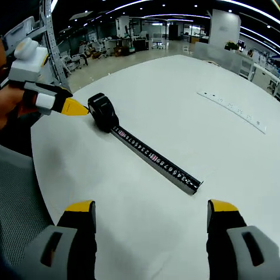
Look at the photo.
<question>Say the depth of pixel 145,124.
A. 312 millimetres
B. 675 millimetres</question>
<answer>A</answer>
<question>Pixel 145,124 from the tape measure blade at 156,159, distance?
A. 71 millimetres
B. 113 millimetres</question>
<answer>B</answer>
<question>the depth at the tape measure blade at 156,159?
A. 418 millimetres
B. 232 millimetres</question>
<answer>B</answer>
<question>By what amount is pixel 203,69 deeper than pixel 177,157?
A. 164 millimetres
B. 759 millimetres
C. 353 millimetres</question>
<answer>C</answer>
<question>Where along the depth axis is pixel 116,67, counting from the camera?
A. 2927 millimetres
B. 4103 millimetres</question>
<answer>A</answer>
<question>Determine the distance from pixel 203,69 to pixel 116,67.
A. 2969 millimetres
B. 1502 millimetres
C. 760 millimetres</question>
<answer>A</answer>
<question>Tell me how far it is between pixel 164,166 and pixel 177,157.
A. 28 millimetres
B. 43 millimetres</question>
<answer>B</answer>
